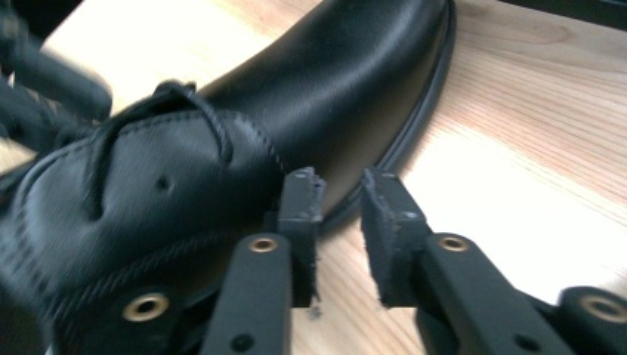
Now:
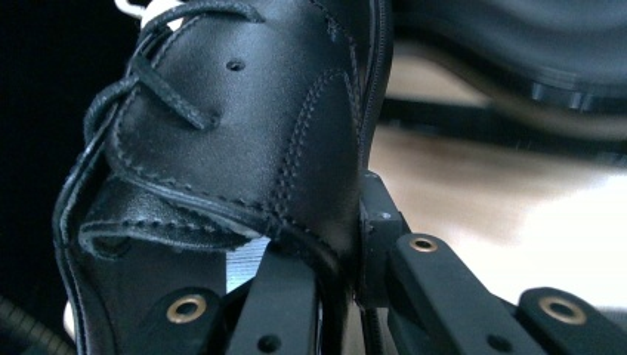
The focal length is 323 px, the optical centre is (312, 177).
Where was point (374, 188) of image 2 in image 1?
on the gripper
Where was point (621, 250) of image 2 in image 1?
out of view
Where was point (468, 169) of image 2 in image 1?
[563, 58]
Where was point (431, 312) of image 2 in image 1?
on the gripper
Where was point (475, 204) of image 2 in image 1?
[561, 106]
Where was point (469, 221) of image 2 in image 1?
[544, 126]
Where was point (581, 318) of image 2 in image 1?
on the gripper
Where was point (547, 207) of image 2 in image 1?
out of view
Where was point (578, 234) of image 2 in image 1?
out of view
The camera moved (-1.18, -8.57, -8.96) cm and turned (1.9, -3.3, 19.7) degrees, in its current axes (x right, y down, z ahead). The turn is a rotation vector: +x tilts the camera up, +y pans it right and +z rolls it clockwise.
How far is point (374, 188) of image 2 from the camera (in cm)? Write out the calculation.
Same point in image 1: it moves with the camera, so can't triangulate
Depth by eye ≈ 10.0 cm
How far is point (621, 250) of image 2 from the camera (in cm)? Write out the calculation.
Same point in image 1: out of view, so can't triangulate
Depth by eye ≈ 18.7 cm
